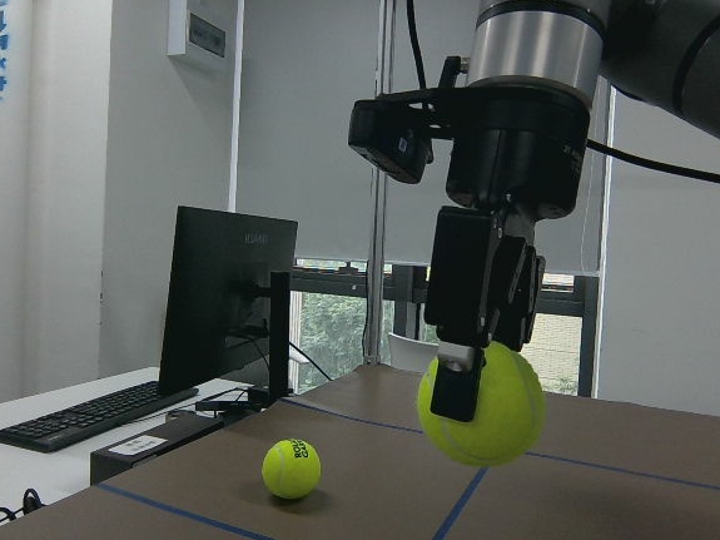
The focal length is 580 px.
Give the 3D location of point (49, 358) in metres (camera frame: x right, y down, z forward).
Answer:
(-1.228, 0.352, 2.326)

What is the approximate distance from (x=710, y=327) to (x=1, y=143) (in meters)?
2.799

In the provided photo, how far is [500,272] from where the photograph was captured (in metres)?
0.312

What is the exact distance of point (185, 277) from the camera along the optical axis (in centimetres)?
100.3

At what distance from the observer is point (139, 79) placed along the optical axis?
7.636 feet

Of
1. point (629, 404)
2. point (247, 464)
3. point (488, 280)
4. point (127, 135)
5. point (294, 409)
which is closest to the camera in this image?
point (488, 280)

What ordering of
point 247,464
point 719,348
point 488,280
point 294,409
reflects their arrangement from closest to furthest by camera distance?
point 488,280
point 247,464
point 294,409
point 719,348

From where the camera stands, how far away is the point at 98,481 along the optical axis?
2.883 ft

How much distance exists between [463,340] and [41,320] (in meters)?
2.433

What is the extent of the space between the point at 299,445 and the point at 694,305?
1.945 meters

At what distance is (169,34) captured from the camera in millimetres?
2464

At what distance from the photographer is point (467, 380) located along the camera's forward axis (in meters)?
0.300

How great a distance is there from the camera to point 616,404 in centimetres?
116.6

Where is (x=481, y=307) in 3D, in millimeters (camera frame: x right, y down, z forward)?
(60, 19, 288)

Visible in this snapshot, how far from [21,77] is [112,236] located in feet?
2.437

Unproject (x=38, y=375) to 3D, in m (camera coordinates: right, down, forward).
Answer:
(-1.285, 0.420, 2.349)

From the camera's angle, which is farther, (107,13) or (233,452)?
(107,13)

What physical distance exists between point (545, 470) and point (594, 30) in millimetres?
659

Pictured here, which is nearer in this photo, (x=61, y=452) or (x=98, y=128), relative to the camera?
(x=61, y=452)

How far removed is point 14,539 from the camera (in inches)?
22.75

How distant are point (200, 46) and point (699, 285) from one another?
7.461ft

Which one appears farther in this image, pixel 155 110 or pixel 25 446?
pixel 155 110

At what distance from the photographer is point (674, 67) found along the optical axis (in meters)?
0.354
